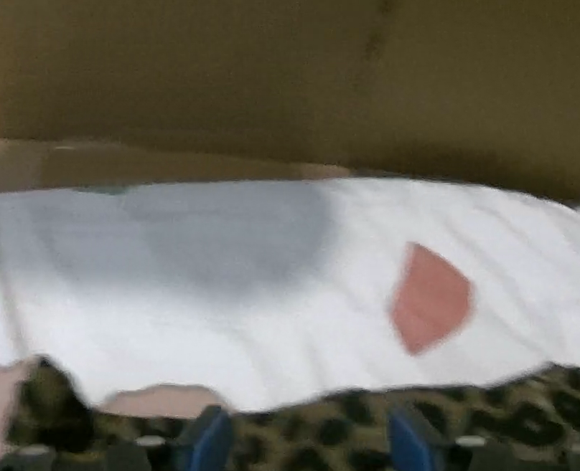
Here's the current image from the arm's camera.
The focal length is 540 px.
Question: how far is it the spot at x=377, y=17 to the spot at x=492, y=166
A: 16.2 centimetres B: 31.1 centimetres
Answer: A

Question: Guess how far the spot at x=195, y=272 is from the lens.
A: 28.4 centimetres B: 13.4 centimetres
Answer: A

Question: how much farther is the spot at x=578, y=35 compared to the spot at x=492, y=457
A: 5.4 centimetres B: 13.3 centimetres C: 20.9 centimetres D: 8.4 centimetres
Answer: C

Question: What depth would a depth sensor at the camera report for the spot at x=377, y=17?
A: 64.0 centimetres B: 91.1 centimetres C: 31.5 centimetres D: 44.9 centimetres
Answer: C

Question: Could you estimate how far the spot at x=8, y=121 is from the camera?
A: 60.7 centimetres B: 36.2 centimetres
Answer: B

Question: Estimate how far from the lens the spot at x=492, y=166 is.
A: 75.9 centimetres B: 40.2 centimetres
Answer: B

